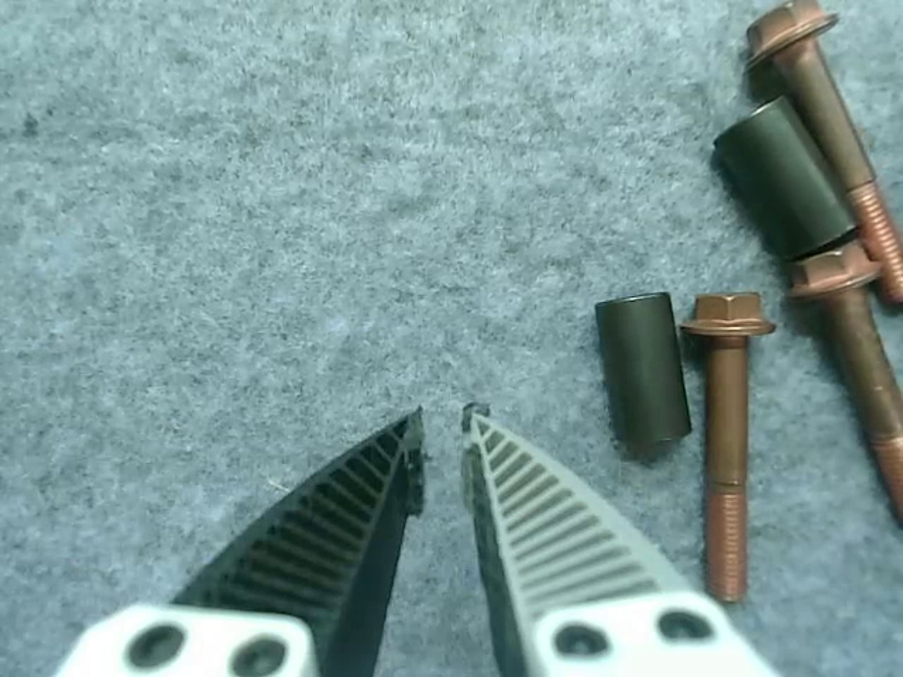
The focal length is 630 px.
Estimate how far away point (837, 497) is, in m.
0.157
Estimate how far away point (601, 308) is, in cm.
15.1
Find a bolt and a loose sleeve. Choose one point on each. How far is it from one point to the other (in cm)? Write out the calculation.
Bolt: at (724, 422), depth: about 15.0 cm
Loose sleeve: at (644, 368), depth: about 14.6 cm
Offset in the image plane: about 2.4 cm
Depth offset = 15.0 - 14.6 = 0.4 cm
Straight-line distance = sqrt(offset in the image plane^2 + depth offset^2) = sqrt(2.4^2 + 0.4^2) = 2.4 cm
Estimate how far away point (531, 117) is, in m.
0.162
